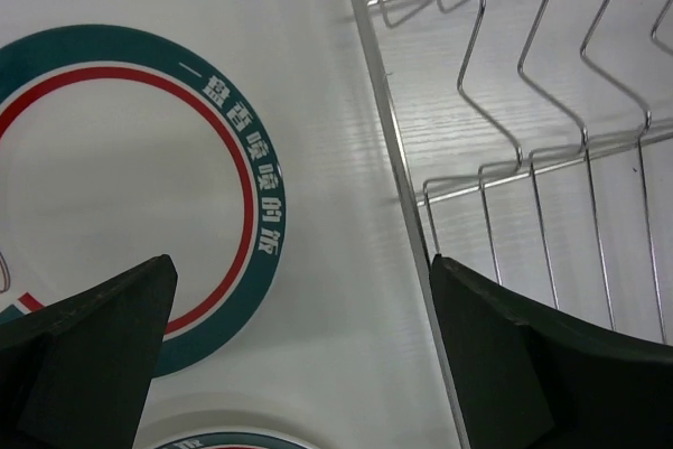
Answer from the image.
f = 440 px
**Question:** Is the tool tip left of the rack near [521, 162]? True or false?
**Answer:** True.

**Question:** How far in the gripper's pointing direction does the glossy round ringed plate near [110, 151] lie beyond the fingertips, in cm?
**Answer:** 10.6 cm.

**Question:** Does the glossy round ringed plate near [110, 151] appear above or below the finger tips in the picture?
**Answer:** Above.

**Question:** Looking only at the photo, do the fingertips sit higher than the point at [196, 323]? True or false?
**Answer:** True.

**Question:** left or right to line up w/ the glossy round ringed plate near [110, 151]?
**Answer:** Left.

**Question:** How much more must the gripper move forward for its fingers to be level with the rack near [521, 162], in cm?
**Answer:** 10.7 cm.

